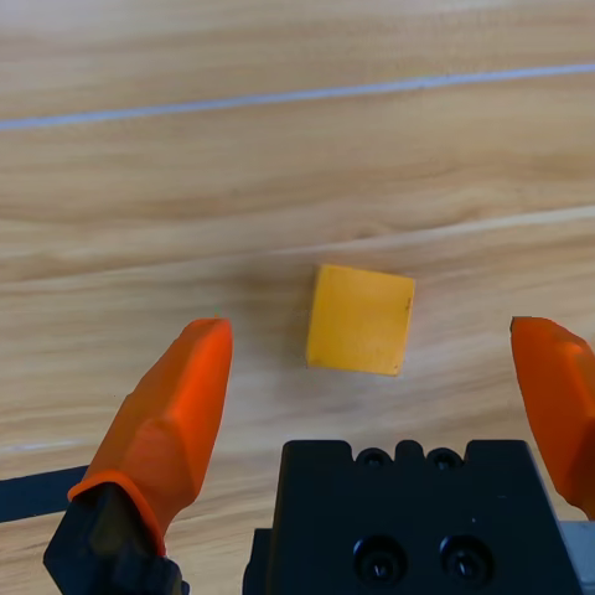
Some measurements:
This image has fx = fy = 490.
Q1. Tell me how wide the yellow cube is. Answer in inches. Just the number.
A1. 1.5

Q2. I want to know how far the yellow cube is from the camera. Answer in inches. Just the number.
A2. 7.5

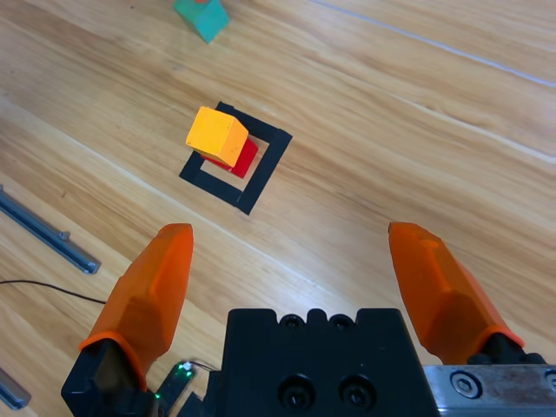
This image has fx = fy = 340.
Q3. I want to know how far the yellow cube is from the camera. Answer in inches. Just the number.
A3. 12.4

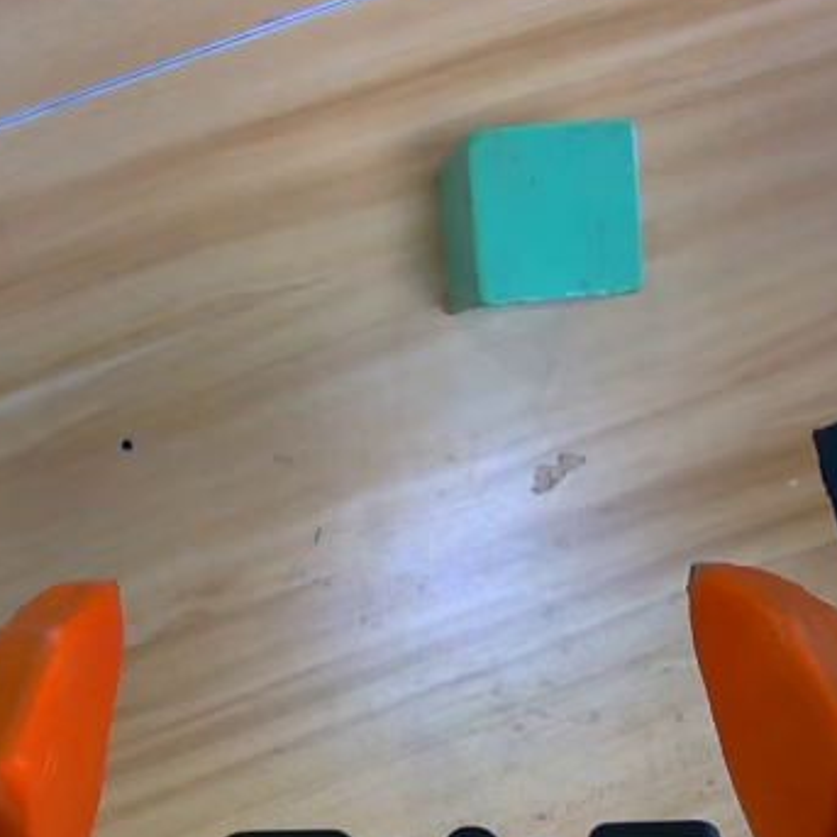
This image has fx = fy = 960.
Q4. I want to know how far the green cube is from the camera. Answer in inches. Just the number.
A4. 8.8

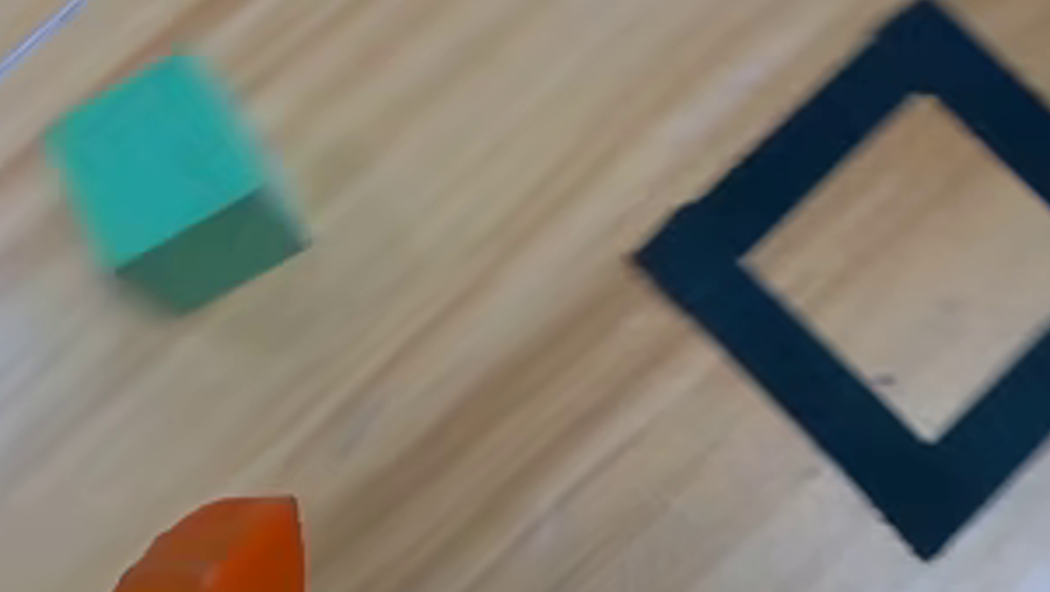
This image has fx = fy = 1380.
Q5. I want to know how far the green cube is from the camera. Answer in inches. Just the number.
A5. 12.1

